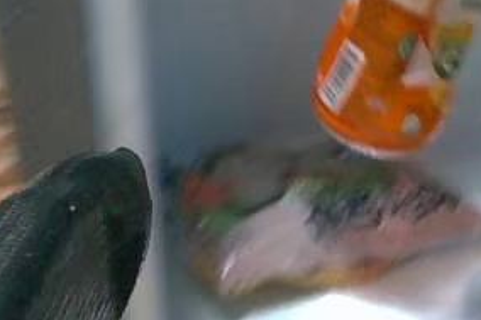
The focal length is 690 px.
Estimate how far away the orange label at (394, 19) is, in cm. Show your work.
Real size ~ 4.9 cm
Endpoints: (342, 5), (471, 41)
Apparent size = sqrt((471 - 342)**2 + (41 - 5)**2) = 134 px
Depth = focal length * real size / apparent size = 690 * 4.9 / 134 = 25.2 cm
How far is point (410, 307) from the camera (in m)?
0.331
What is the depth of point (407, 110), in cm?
26.0
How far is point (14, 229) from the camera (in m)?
0.071
